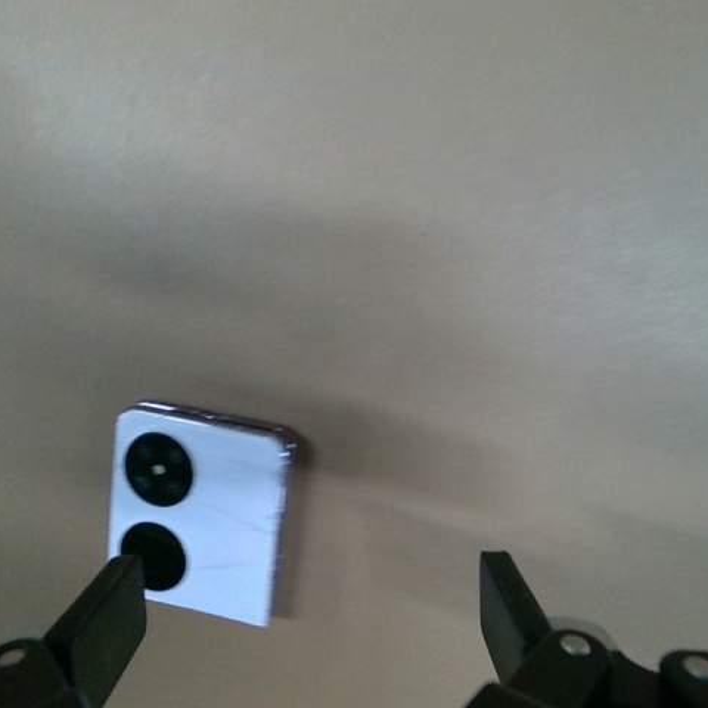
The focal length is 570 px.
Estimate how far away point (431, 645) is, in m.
0.246
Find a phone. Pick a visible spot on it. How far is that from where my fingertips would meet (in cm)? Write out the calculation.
Where the fingertips would meet: at (312, 564), depth ~ 16.4 cm
Phone: at (201, 478), depth ~ 23.1 cm
Forward = object depth - fingertip depth = 23.1 - 16.4 = 6.7 cm
Right of the fingertips ~ -5.0 cm
Down from the fingertips ~ -1.0 cm
Total distance = sqrt(forward**2 + right**2 + down**2) = sqrt(6.7**2 + (-5.0)**2 + (-1.0)**2) = 8.4 cm
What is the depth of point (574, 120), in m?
0.204
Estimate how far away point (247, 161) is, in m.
0.228
